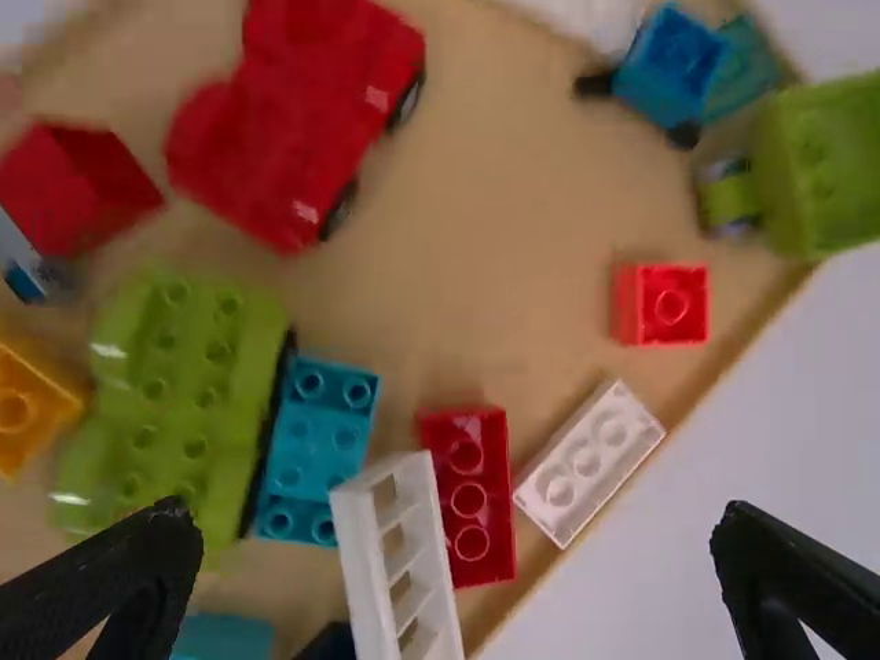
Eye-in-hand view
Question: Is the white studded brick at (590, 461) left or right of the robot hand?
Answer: right

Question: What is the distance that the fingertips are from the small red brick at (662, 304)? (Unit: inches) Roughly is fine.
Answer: around 6 in

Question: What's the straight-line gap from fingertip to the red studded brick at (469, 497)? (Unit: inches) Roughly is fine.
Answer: around 4 in

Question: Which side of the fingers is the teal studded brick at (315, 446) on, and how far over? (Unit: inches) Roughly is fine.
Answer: left: 2 in

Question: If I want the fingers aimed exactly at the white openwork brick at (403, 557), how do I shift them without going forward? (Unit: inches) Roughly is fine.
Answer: left: 1 in; down: 3 in

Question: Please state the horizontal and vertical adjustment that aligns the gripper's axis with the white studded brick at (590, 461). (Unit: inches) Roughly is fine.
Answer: right: 2 in; down: 3 in

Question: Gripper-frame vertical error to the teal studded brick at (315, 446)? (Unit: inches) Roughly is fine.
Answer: down: 2 in

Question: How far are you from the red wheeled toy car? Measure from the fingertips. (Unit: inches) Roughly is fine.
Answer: around 6 in

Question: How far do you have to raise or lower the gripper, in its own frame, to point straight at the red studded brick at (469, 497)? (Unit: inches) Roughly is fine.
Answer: down: 3 in

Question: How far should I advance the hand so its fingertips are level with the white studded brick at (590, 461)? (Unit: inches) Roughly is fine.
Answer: around 4 in

